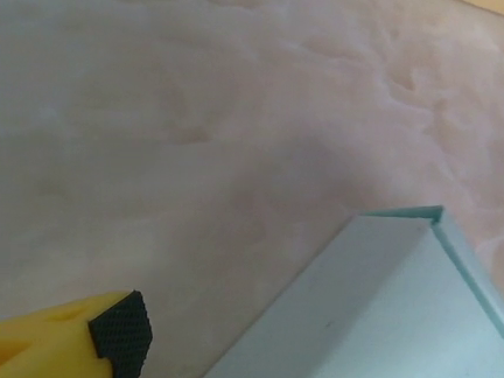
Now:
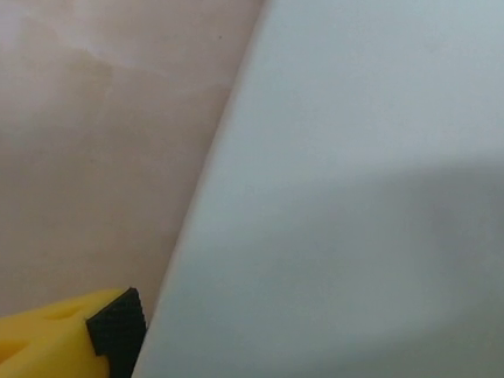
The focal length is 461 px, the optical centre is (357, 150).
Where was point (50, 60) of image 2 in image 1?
out of view
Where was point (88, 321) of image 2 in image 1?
on the gripper
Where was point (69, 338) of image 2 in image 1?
on the gripper
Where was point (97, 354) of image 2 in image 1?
on the gripper
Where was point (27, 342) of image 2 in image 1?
on the gripper
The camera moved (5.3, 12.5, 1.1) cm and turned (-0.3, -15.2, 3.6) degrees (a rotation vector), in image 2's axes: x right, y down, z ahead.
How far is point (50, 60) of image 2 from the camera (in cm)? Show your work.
Match in image 1: out of view, so can't triangulate
Estimated depth ~ 11.0 cm
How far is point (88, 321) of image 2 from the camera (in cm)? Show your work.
Match in image 1: it moves with the camera, so can't triangulate
Estimated depth ~ 7.7 cm
